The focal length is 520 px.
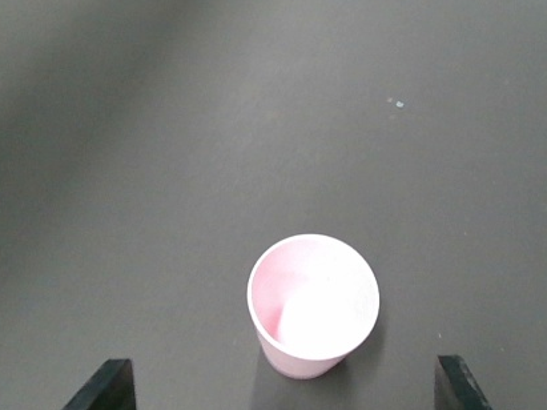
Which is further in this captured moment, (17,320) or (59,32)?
(59,32)

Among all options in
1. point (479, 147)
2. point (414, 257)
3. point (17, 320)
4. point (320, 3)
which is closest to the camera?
point (17, 320)

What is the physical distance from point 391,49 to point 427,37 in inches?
1.94

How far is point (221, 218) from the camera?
0.414 metres

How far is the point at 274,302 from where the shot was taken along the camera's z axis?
1.172ft

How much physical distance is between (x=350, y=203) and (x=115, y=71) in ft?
0.831

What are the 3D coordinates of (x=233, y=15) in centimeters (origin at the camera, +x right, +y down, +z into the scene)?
(-4.1, -20.0, 54.5)

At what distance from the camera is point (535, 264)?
0.403 m

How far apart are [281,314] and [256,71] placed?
24.9cm

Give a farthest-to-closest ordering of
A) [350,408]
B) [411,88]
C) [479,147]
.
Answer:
[411,88], [479,147], [350,408]

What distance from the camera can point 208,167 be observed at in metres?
0.439

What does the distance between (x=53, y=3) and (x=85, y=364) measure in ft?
1.233

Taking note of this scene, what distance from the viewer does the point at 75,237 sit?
15.73 inches

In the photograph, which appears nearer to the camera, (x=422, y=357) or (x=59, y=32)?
(x=422, y=357)

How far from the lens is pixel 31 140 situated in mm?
446

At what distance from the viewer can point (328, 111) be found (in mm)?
479

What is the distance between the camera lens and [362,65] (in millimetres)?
515

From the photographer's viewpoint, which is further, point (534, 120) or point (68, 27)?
point (68, 27)

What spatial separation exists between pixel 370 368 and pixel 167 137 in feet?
0.833

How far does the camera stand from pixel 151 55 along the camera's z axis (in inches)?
19.96

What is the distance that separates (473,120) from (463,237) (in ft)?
0.441

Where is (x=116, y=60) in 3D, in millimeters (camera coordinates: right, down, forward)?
(-148, -137, 500)

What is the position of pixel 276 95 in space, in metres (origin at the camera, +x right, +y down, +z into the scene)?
(0.003, -0.104, 0.487)
